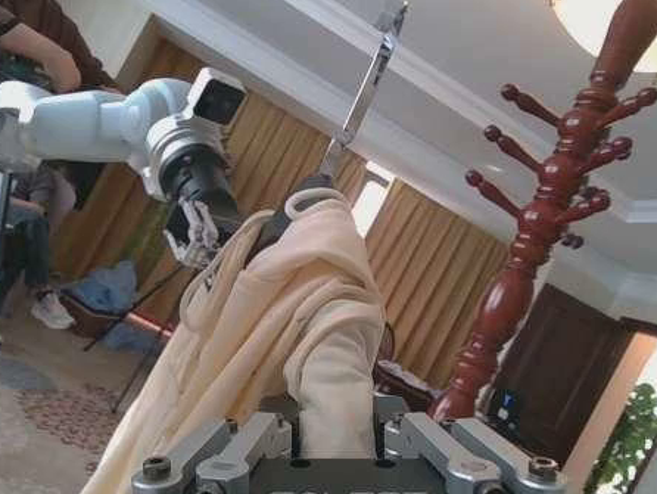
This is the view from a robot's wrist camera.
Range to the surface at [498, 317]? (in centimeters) About 101.6 centimeters from the camera.
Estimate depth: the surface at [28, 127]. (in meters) It's roughly 0.606 meters from the lens.
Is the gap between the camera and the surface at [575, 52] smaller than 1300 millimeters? No.
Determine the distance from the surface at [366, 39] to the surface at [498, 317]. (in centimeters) I get 295.4 centimeters.
